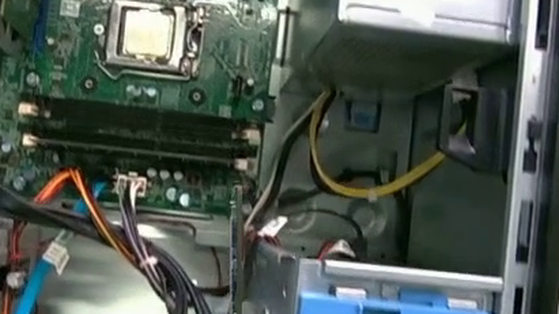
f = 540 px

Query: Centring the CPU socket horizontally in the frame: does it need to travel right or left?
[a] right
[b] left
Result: a
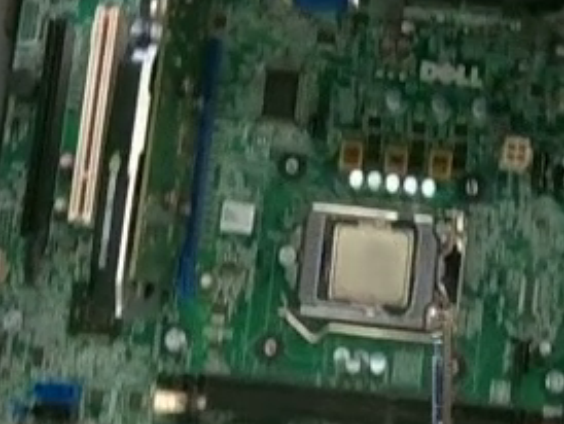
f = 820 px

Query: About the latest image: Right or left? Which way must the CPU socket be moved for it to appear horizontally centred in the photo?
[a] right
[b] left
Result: b
